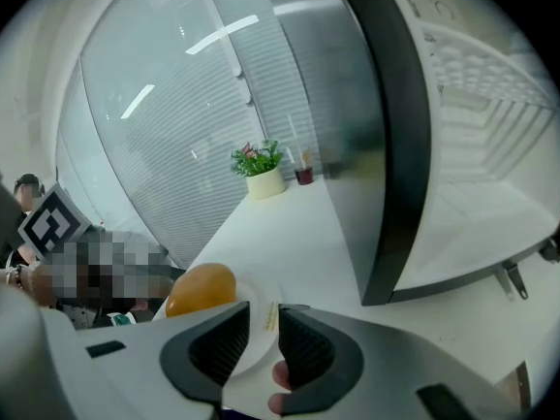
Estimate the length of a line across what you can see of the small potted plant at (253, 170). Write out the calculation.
Physical span ~ 13.3 cm
Endpoints: (237, 173), (277, 167)
Span in the image = sqrt((277 - 237)**2 + (173 - 167)**2) = 40 px
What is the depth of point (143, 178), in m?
0.731
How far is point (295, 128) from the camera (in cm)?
44.0
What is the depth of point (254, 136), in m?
0.488
